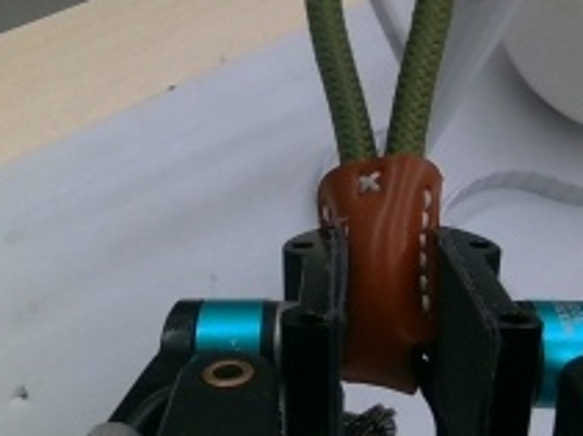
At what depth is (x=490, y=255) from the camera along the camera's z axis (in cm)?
9.7

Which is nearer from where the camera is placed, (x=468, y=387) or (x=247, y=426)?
(x=247, y=426)

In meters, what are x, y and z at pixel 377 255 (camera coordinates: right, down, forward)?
(0.014, 0.006, 0.100)

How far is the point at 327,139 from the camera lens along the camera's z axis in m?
0.289

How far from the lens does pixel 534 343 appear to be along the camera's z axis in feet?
0.244

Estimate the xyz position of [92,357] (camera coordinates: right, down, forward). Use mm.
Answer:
(-76, 54, 232)

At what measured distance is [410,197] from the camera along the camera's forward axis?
10.1cm

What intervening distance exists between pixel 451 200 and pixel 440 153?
2.3 cm

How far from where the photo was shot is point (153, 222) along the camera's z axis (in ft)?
0.850

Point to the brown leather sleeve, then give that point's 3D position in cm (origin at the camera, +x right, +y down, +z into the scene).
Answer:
[379,263], at (1.5, 0.8, 10.0)

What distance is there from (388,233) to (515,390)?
0.034 m

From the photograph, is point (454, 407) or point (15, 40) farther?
point (15, 40)

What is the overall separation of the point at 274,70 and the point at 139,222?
0.103m

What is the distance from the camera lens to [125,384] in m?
0.229

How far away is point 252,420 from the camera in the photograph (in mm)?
63

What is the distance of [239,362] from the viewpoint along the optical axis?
0.073 meters

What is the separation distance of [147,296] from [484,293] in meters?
0.184

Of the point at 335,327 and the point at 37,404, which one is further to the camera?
the point at 37,404
